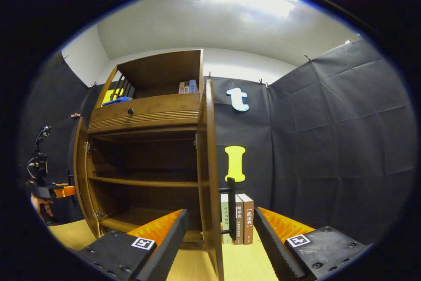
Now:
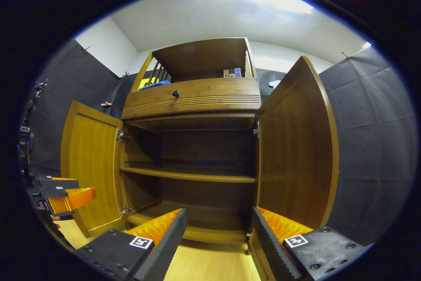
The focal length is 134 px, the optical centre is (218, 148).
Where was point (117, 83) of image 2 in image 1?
[86, 94]
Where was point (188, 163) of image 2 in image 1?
[148, 171]
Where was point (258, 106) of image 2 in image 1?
[197, 120]
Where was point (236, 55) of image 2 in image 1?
[192, 68]
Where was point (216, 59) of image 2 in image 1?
[174, 72]
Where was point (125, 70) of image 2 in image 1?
[94, 79]
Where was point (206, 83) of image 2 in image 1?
[156, 100]
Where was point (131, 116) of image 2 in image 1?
[95, 131]
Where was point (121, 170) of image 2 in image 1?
[90, 180]
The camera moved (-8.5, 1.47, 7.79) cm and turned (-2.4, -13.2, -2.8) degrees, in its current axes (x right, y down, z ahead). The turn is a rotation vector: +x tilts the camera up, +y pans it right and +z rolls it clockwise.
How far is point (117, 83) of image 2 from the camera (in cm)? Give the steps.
Same point in image 1: (86, 94)
Lens distortion: too large to triangulate
Depth ≈ 99.0 cm
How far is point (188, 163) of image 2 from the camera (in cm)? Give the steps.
Same point in image 1: (148, 171)
Lens distortion: too large to triangulate
Depth ≈ 77.6 cm
